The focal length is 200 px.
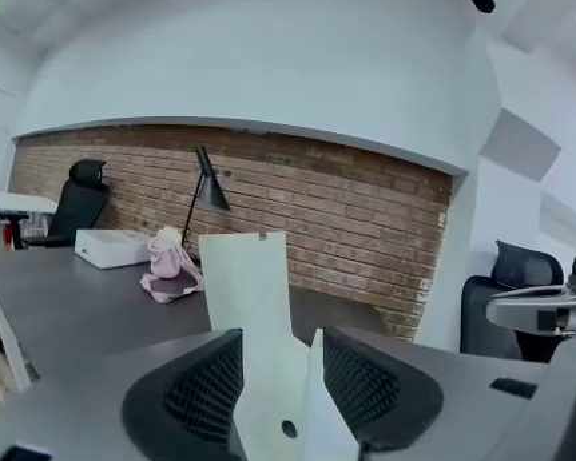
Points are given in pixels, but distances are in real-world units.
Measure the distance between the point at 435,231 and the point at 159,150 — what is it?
5.064 ft

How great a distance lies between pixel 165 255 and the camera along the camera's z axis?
1.939 ft

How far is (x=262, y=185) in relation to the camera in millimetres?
940

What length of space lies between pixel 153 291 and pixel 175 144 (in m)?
0.898

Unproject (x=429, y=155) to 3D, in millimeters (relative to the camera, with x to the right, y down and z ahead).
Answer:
(582, -309, 698)

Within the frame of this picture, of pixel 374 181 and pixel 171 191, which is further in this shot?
pixel 171 191

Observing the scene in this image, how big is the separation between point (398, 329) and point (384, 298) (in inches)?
7.12

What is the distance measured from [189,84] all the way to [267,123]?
53.5 cm

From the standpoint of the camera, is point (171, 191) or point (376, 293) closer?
point (376, 293)

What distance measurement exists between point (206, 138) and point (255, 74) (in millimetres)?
418

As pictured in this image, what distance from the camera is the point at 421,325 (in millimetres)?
792

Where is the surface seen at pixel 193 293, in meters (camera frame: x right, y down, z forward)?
(-0.296, 0.197, 0.583)

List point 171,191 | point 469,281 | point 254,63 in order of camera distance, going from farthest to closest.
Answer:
1. point 171,191
2. point 254,63
3. point 469,281

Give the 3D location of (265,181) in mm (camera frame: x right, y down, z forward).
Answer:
(-108, -236, 938)

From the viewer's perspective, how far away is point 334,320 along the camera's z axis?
2.074 ft

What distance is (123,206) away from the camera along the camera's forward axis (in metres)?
1.077

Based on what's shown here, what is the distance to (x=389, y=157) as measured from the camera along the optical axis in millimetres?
852

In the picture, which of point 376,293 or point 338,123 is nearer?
point 338,123

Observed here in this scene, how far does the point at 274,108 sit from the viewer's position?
0.797 meters

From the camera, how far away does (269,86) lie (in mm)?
801

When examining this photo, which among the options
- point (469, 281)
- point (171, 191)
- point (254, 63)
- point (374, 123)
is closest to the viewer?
point (469, 281)

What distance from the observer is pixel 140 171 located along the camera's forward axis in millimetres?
1059

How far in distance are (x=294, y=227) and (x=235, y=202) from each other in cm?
31.3
